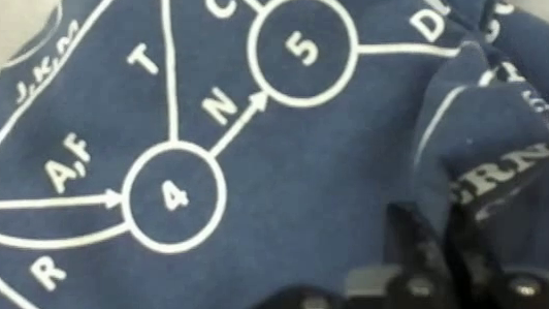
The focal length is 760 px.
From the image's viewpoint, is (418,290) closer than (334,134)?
Yes

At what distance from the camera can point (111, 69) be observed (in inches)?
7.55

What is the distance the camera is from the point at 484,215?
0.176m

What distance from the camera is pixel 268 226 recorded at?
18.1 cm

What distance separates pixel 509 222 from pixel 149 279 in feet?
0.289

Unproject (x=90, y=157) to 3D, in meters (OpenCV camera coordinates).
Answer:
(-0.046, 0.001, 0.191)

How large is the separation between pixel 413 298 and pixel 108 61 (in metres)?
0.105

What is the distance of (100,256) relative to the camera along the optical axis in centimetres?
18.6

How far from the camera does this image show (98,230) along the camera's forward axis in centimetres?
18.8

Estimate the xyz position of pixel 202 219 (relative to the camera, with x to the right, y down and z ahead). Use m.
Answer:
(-0.017, 0.016, 0.185)

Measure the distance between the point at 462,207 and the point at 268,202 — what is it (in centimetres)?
4.7

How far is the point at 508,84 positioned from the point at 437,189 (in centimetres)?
3.2

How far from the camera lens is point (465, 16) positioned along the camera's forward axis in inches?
7.99

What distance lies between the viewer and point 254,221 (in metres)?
0.182

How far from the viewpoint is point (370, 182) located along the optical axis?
0.180 meters

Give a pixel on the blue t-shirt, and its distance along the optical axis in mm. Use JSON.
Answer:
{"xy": [282, 195], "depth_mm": 182}
